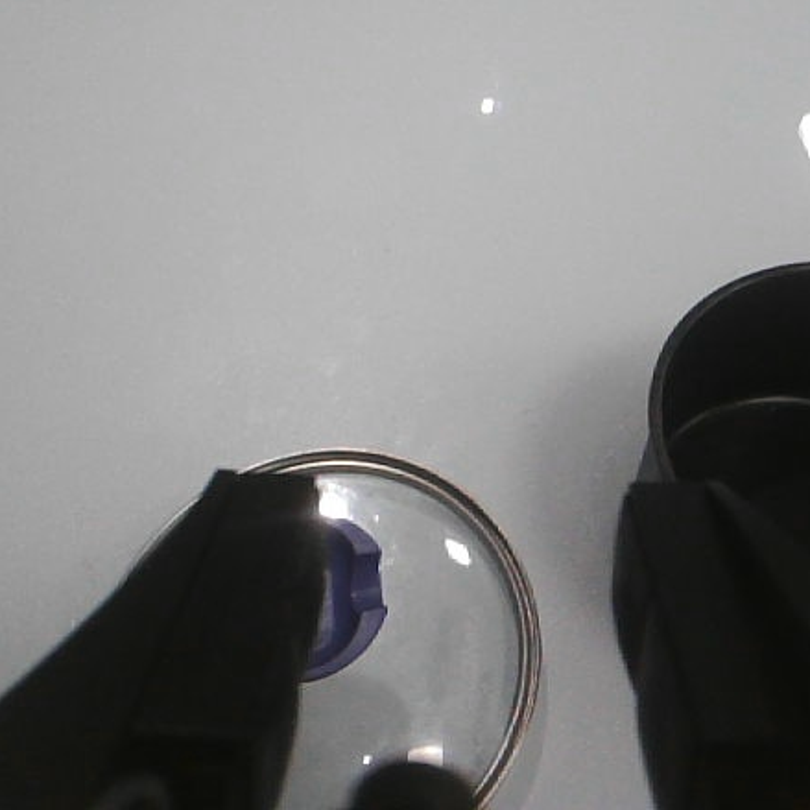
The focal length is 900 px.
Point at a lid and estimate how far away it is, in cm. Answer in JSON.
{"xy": [425, 652], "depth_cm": 36.1}
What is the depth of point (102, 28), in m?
0.637
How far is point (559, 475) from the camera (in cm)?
40.9
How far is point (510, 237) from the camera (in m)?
0.512
